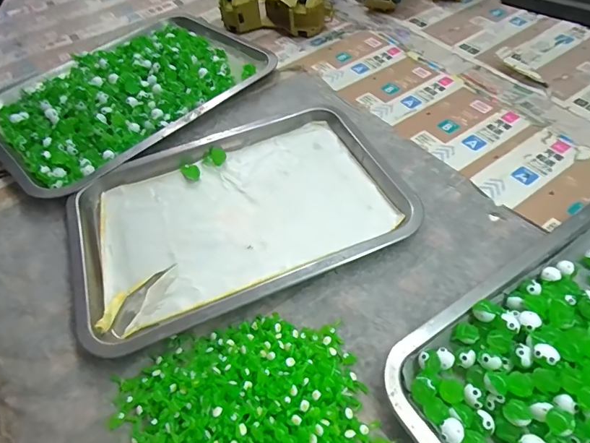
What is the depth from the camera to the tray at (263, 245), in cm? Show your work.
Opposite edges: (77, 338), (419, 198)
True size parallel to the image plane ~ 36.4 cm
Size in the image = sqrt((419 - 77)**2 + (338 - 198)**2) = 370 px
Focal length ~ 410 px
Depth = focal length * true size / size in the image = 410 * 36.4 / 370 = 40.3 cm
